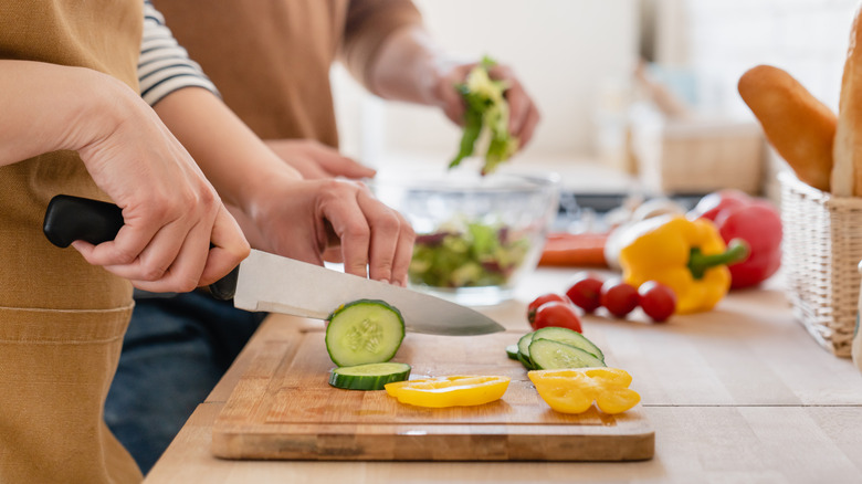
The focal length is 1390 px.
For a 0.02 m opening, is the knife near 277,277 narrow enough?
No.
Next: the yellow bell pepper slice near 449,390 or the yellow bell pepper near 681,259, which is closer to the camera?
That's the yellow bell pepper slice.
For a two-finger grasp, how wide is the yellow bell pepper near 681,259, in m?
It's about 0.1 m across.
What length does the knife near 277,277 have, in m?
About 0.4 m, I think.
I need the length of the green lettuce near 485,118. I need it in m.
It's 0.1 m long.
